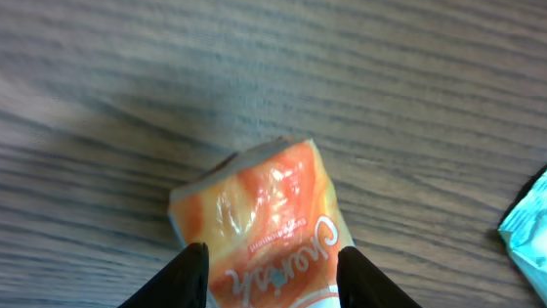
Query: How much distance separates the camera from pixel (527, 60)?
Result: Somewhere near 6.6 inches.
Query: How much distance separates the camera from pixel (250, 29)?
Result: Somewhere near 4.9 inches.
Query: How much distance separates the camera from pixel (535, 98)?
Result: Somewhere near 6.7 inches.
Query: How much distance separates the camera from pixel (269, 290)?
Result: Somewhere near 4.1 inches.
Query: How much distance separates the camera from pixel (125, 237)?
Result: Somewhere near 4.6 inches.
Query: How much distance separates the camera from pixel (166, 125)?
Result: Somewhere near 4.7 inches.
